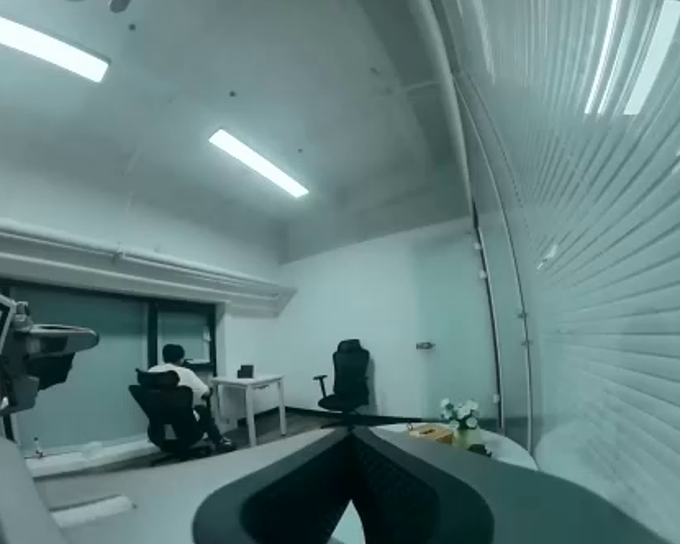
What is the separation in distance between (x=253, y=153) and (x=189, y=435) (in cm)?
271.2

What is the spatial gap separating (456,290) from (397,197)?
1554mm

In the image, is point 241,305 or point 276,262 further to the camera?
point 276,262

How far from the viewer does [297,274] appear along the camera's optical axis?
408.5 cm

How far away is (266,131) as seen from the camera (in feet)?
8.721

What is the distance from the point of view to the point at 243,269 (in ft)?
12.173

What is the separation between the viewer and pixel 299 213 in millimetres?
4346

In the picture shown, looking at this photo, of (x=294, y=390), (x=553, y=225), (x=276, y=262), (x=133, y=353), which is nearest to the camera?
(x=553, y=225)

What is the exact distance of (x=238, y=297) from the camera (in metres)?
3.635

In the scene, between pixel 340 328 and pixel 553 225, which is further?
pixel 340 328

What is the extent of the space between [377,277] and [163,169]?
10.358 feet

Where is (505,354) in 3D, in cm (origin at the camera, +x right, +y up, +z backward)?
(103.1, -49.1, -129.4)

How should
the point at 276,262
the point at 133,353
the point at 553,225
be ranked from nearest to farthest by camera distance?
the point at 553,225 < the point at 133,353 < the point at 276,262

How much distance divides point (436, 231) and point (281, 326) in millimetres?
2835

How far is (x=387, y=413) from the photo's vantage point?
2824mm

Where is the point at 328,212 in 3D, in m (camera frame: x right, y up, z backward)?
(-0.188, 0.970, -4.020)

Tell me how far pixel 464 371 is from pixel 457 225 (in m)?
1.759

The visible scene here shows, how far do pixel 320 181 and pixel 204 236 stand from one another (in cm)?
180.2

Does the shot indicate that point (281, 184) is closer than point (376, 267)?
Yes

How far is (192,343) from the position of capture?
3.098 metres

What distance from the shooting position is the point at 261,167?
7.731 ft

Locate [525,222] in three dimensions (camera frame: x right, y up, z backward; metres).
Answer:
(0.539, 0.164, -0.625)

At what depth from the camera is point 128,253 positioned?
1989mm
